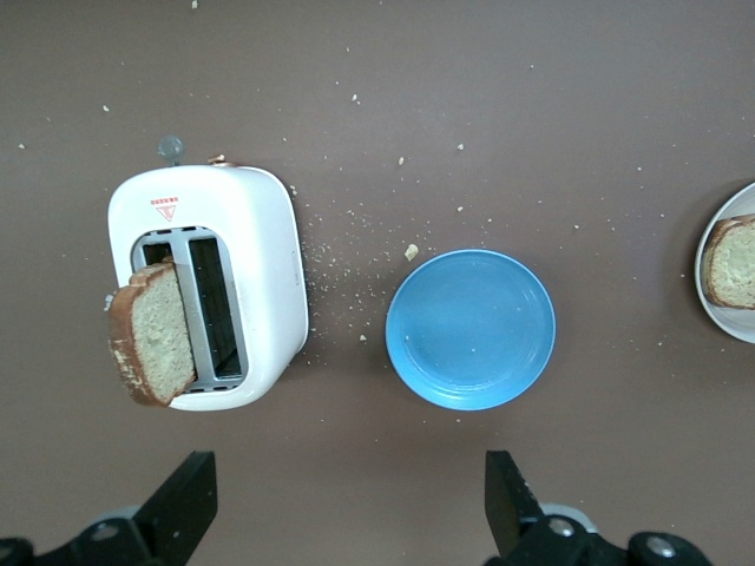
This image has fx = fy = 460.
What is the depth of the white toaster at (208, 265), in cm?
40.4
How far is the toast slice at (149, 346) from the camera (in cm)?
36.5
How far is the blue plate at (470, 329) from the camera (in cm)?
53.9
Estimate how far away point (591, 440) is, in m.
0.59
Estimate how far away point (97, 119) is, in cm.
52.5
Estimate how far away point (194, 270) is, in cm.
39.9
